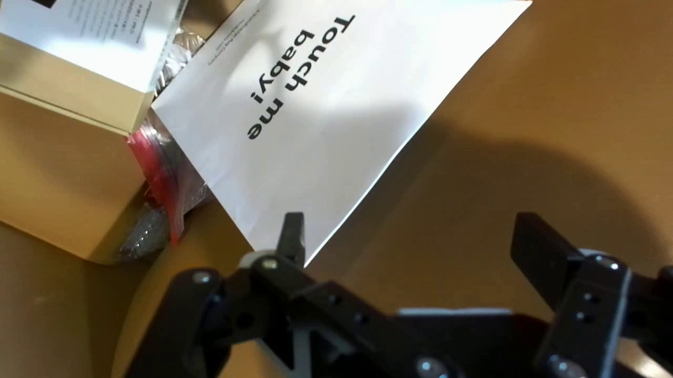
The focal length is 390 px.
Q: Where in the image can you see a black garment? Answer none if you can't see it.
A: none
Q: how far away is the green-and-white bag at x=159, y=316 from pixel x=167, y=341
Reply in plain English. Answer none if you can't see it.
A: none
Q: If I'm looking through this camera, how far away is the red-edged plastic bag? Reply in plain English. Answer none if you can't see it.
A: Roughly 47 cm.
